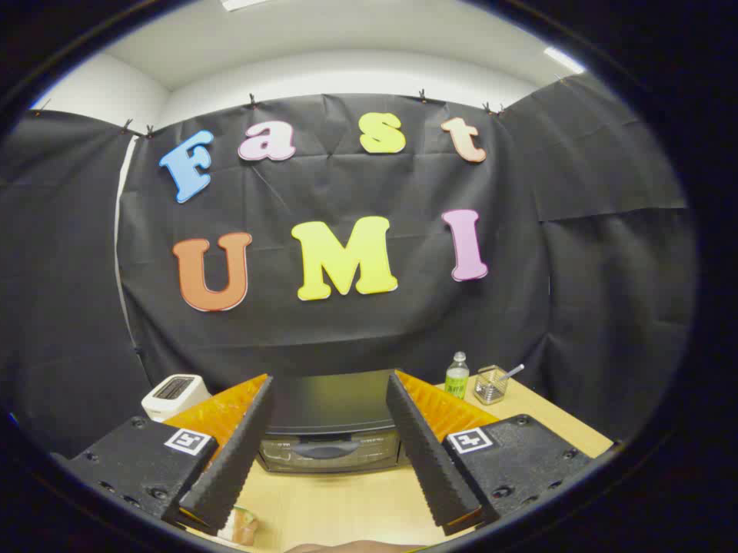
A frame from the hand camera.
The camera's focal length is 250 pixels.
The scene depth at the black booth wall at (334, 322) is 31.7in.
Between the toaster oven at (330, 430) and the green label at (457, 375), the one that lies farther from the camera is the green label.
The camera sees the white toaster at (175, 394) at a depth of 16.0in.
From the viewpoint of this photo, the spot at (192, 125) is 29.0in away.
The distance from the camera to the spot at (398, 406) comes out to 4.5in.
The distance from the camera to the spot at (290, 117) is 33.5in.
